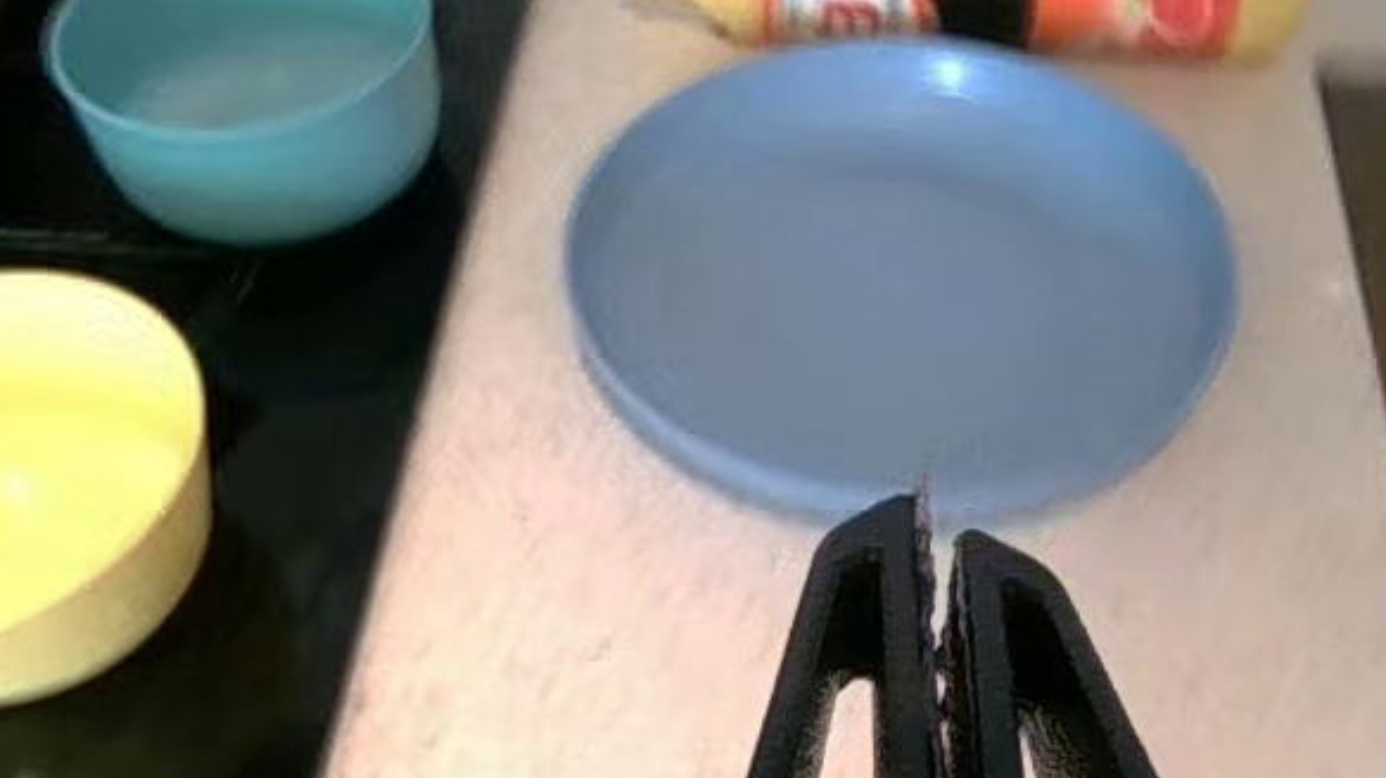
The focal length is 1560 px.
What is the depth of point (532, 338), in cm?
47.6
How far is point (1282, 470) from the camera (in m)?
0.46
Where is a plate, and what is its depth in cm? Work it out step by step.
Position in the image: (900, 245)
Edge pixels: (570, 284), (1235, 284)
Apparent size = 1235 - 570 = 665 px
Real size: about 19.9 cm
Depth = focal length * real size / apparent size = 1560 * 19.9 / 665 = 46.7 cm
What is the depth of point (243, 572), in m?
0.42
